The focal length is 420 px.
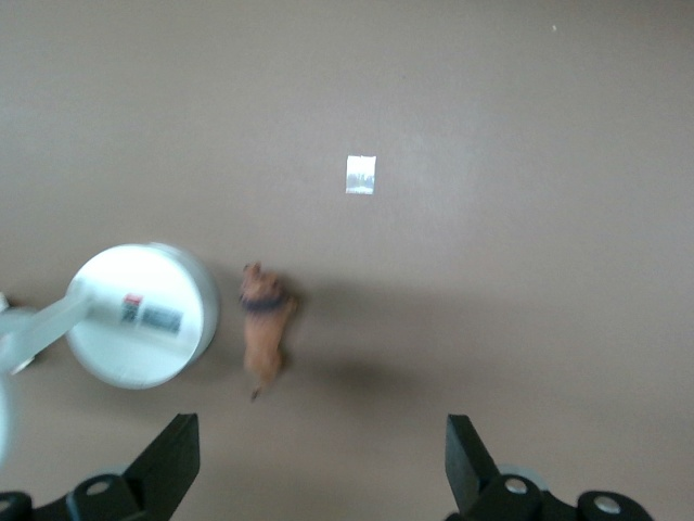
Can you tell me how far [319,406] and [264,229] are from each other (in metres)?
0.17

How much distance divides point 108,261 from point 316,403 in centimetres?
21.4

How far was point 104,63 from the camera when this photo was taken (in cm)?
36.0

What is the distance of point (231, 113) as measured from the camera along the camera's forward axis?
35.9 centimetres

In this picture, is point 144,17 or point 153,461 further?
point 144,17

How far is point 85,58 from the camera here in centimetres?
36.1

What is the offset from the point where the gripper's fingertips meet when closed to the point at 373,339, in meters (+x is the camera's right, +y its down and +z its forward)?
(0.031, 0.003, 0.209)

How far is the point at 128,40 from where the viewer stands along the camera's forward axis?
35.7cm

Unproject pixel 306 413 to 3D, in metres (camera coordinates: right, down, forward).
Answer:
(-0.040, 0.135, 0.383)

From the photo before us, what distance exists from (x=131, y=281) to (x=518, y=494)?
33.3 cm

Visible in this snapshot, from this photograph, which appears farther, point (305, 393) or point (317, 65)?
point (305, 393)

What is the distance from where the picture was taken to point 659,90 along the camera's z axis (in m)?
0.34

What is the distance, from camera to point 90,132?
1.205 ft

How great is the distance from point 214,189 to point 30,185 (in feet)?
0.55

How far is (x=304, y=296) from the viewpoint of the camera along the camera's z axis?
1.221 feet

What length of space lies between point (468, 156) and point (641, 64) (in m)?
0.15

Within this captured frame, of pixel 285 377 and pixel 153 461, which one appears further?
pixel 285 377

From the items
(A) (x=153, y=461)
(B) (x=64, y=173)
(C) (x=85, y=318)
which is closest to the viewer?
(A) (x=153, y=461)

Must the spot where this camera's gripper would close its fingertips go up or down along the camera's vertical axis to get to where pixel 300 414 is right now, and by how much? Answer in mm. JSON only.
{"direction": "down", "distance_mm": 74}

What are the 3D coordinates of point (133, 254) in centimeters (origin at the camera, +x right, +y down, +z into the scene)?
(-17.5, -0.9, 33.9)

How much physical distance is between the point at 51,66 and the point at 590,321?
1.700 ft

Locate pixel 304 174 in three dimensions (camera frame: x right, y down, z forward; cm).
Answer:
(-4.0, -7.8, 36.1)

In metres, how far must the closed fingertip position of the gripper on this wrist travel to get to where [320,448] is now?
0.25

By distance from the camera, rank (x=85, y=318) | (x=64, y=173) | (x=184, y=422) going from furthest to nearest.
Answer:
(x=64, y=173) → (x=85, y=318) → (x=184, y=422)

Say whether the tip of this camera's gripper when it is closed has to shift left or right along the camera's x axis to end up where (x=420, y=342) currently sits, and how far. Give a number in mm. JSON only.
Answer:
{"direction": "right", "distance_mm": 72}

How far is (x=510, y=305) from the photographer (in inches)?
14.32

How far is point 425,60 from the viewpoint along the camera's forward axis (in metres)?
0.35
